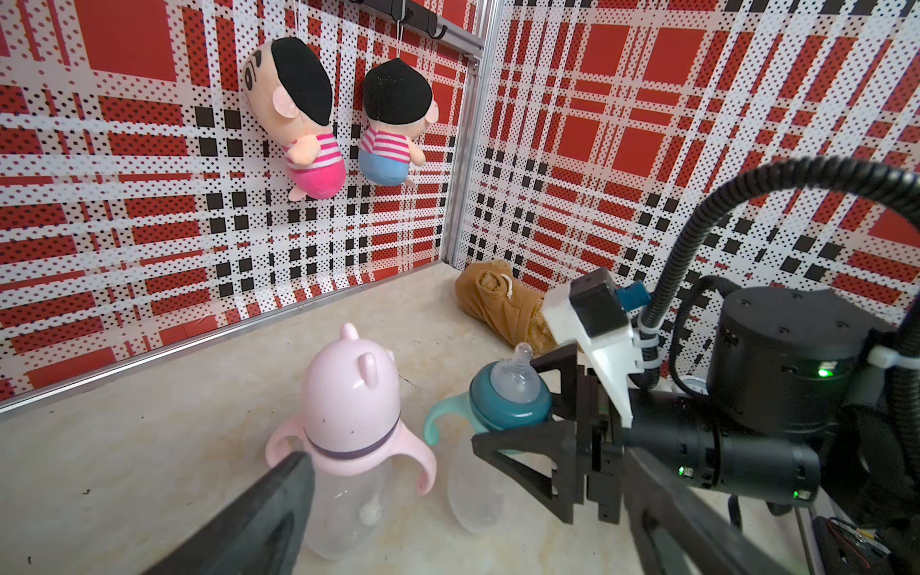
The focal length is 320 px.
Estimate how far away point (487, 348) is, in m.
0.558
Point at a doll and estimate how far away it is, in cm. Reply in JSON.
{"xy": [285, 82], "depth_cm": 35.6}
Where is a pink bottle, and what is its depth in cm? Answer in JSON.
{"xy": [350, 428], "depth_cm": 20.6}
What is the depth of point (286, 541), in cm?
8.4
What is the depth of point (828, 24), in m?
0.428
